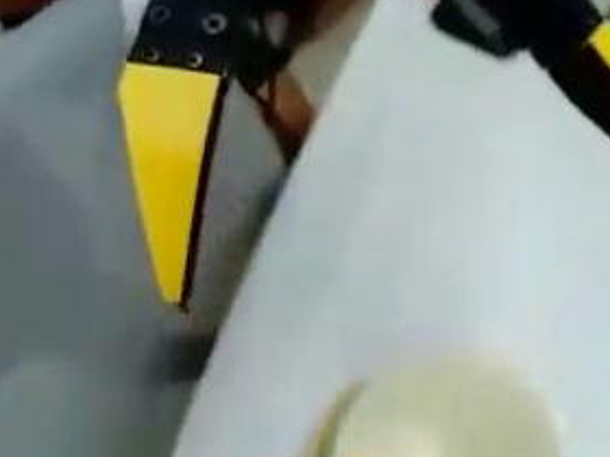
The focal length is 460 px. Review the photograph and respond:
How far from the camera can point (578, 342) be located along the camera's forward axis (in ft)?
0.834

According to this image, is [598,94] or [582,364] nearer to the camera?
[598,94]

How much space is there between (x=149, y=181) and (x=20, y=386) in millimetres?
163

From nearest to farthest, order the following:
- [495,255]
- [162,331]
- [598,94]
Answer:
[598,94]
[162,331]
[495,255]

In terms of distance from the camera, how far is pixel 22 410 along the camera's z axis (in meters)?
0.185

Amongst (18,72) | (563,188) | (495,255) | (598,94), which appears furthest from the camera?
(563,188)

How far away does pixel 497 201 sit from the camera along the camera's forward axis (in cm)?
31.3

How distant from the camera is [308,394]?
0.239 m

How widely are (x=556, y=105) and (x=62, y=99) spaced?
1.308 ft

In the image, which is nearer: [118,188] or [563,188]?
[118,188]

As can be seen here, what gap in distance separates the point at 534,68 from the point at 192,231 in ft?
1.419

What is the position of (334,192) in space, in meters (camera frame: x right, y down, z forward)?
(0.020, -0.024, 0.313)

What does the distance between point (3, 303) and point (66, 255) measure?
0.041 m

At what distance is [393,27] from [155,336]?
36.2 centimetres

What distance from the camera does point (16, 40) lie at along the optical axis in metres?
0.171

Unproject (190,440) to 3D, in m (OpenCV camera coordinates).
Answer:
(-0.062, 0.113, 0.223)

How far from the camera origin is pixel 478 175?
1.065 ft

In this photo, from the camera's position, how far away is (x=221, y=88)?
0.095m

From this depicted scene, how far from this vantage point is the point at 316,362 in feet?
0.817

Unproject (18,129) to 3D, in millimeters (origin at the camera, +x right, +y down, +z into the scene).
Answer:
(-129, -46, 176)

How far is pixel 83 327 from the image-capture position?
21.6cm

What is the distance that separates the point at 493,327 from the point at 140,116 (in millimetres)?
240

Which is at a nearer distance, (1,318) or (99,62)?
(1,318)
